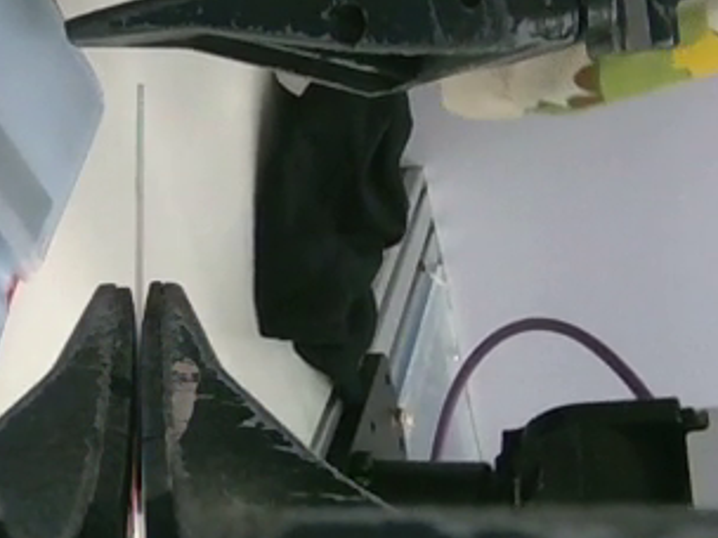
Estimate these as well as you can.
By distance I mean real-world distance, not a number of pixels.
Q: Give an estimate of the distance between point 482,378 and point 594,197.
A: ~6.5 in.
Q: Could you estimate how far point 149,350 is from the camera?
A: ~4.4 in.
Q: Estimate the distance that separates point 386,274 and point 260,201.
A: ~8.0 in.
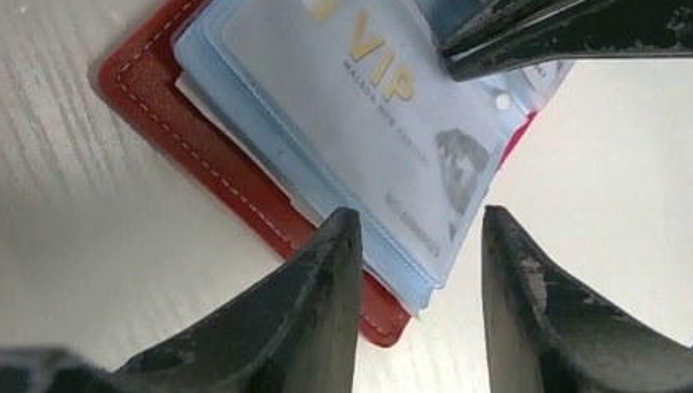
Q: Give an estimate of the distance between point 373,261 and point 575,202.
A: ~4.0 in.
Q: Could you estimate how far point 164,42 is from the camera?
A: ~5.8 in.
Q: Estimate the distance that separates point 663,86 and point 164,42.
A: ~8.3 in.
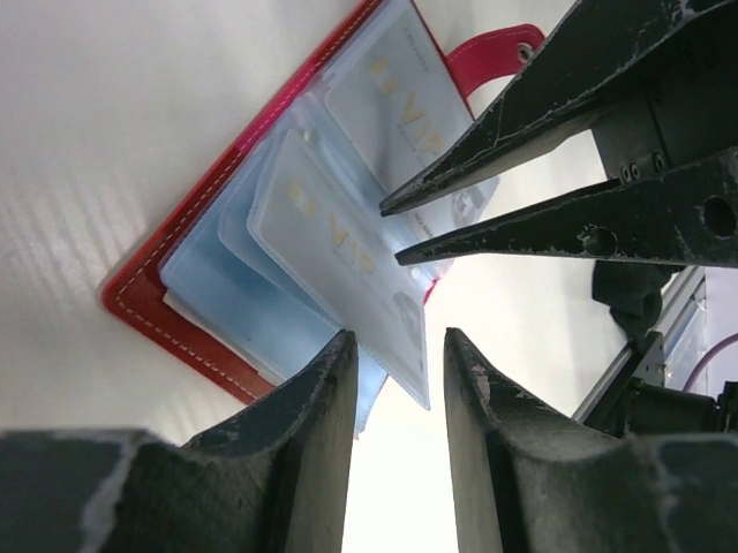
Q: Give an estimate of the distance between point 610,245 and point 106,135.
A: ~5.1 in.
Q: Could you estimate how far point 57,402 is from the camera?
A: ~5.0 in.
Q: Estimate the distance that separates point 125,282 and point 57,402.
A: ~1.3 in.
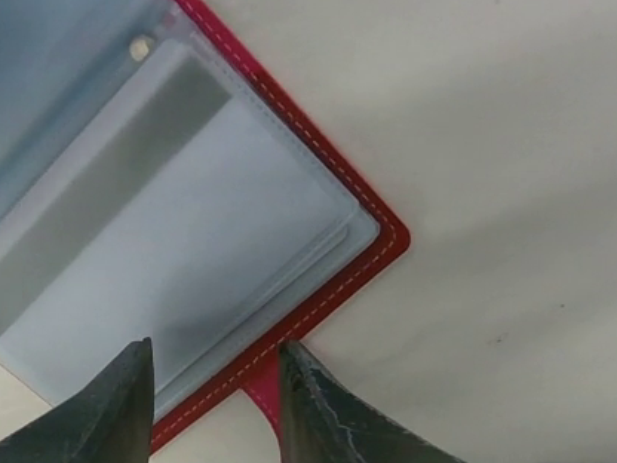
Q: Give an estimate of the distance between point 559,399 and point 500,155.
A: ~3.0 in.
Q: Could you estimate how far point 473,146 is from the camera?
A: ~6.5 in.
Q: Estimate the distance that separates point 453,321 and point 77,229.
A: ~4.0 in.
